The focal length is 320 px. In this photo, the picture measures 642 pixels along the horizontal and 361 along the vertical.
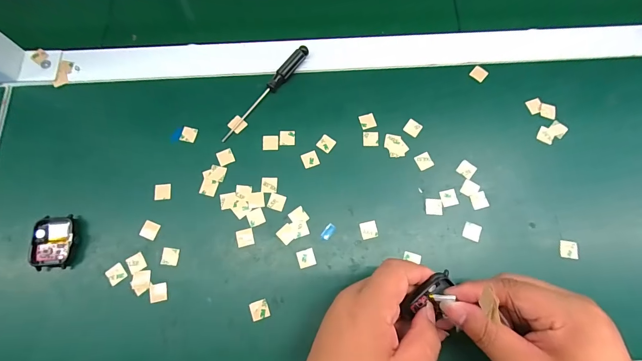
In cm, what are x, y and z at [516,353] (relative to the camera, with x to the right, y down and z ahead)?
(12.7, 11.2, 20.8)

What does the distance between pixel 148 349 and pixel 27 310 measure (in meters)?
0.119

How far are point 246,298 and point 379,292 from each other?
12.8 cm

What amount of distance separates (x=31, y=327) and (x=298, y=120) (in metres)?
0.309

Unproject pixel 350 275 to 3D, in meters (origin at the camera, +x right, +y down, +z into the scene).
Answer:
(0.027, 0.087, 0.293)

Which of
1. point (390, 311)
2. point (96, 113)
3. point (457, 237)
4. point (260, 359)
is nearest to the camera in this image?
point (390, 311)

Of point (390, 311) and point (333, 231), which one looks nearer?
point (390, 311)

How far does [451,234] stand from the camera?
0.993 ft

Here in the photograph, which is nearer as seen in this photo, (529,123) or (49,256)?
(49,256)

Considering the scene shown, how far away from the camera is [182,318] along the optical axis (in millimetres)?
286

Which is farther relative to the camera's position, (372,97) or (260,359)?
(372,97)

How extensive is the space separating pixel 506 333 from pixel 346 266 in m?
0.131

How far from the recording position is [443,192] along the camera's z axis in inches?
12.31

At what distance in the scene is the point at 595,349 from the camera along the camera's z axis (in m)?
0.187

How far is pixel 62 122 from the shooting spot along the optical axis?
33.0cm

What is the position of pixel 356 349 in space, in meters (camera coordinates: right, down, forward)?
(0.023, 0.110, 0.208)

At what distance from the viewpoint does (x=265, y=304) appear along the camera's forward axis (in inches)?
11.30

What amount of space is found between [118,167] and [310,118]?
0.198 metres

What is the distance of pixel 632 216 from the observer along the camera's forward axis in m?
0.311

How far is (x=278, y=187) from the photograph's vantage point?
315 mm

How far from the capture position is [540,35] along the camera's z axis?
37.0 centimetres

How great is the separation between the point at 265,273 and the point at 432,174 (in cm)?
18.8

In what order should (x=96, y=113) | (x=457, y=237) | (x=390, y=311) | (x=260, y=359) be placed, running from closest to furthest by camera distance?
(x=390, y=311) → (x=260, y=359) → (x=457, y=237) → (x=96, y=113)
